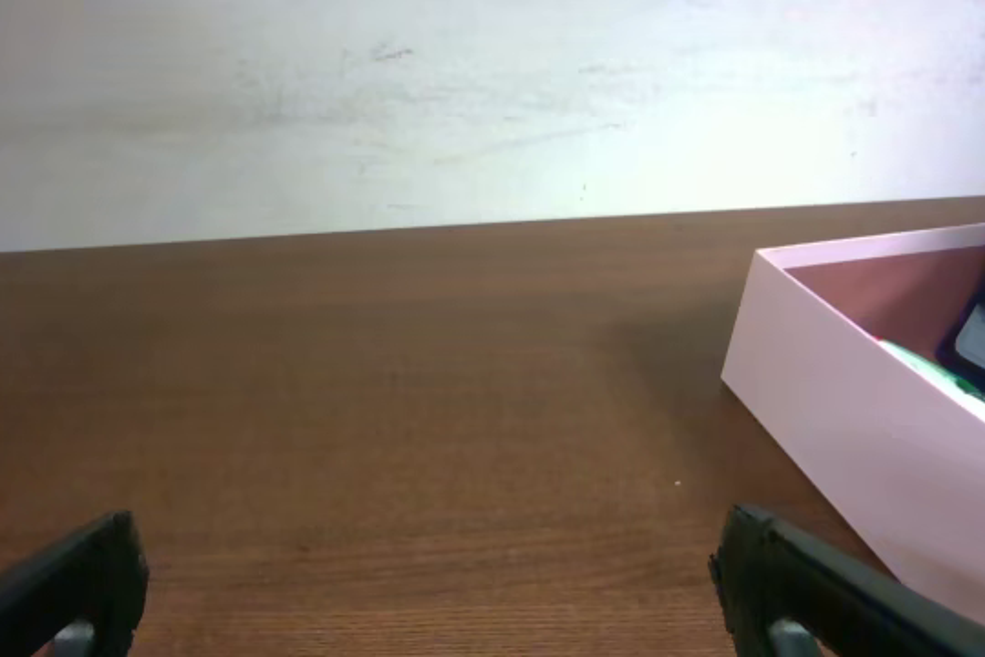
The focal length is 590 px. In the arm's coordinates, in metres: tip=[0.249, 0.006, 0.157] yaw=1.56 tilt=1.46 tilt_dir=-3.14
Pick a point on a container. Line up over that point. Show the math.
Container: pixel (847, 411)
Spot straight below the gripper: below the picture
Error right in the picture ≈ 0.189 m
Error up in the picture ≈ 0.154 m
Picture right, in the arm's axes = (cos(yaw), sin(yaw)) = (cos(1.56), sin(1.56)) = (0.011, 1.000)
Picture up, in the arm's axes = (-sin(yaw), cos(yaw)) = (-1.000, 0.011)
Move = error right × picture right + error up × picture up = 0.189 × (0.011, 1.000) + 0.154 × (-1.000, 0.011) = (-0.152, 0.191) m
New position = tip + move = (0.249, 0.006) + (-0.152, 0.191) = (0.097, 0.197) m
Length of the move = √((-0.152)² + 0.191²) = 0.244 m
Already lined up (within 0.02 m)? 0.244 ≥ 0.02, so no
